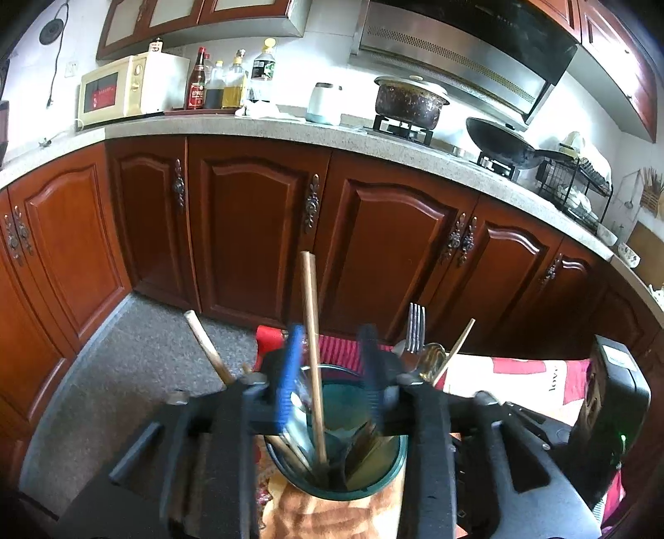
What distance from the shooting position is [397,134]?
74.9 cm

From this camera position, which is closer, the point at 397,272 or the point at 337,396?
the point at 337,396

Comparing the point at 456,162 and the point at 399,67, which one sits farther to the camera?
the point at 399,67

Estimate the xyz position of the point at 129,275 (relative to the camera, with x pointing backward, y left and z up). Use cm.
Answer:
(-87.7, 87.4, -1.9)

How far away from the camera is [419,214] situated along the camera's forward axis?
0.627 metres

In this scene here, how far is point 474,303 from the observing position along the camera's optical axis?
764 mm

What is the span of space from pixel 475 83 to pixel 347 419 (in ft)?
4.095

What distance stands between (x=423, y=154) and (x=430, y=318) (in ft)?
1.789

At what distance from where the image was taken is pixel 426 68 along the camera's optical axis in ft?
2.493

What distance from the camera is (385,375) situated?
3.37 inches

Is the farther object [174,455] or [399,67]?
[399,67]

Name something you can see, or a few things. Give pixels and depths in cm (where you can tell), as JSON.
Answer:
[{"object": "long wooden chopstick", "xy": [312, 332]}, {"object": "lidded pot", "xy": [409, 102], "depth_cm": 60.1}, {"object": "fork", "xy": [416, 328], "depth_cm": 20.0}]

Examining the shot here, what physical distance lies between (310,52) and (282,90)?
0.227m

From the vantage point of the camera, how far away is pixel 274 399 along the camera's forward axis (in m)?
0.078

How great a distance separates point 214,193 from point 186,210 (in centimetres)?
12.0

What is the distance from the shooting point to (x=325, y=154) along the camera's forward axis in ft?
1.849

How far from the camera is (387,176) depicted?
0.577m

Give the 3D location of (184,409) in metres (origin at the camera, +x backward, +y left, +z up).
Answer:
(-0.067, 0.048, -0.047)
